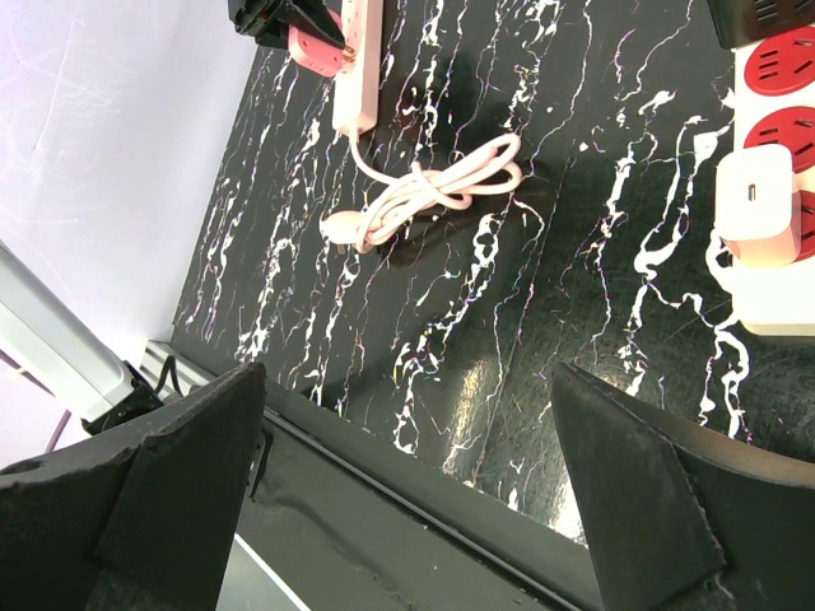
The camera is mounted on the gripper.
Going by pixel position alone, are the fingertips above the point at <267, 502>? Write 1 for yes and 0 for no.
1
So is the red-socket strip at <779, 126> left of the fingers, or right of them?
right
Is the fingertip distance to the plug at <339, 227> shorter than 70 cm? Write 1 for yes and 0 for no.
1
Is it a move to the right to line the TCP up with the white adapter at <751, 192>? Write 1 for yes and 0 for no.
1
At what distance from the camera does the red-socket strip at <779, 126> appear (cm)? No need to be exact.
around 25 cm
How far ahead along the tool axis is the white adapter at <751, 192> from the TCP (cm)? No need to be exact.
around 9 cm
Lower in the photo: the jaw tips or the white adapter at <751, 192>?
the jaw tips
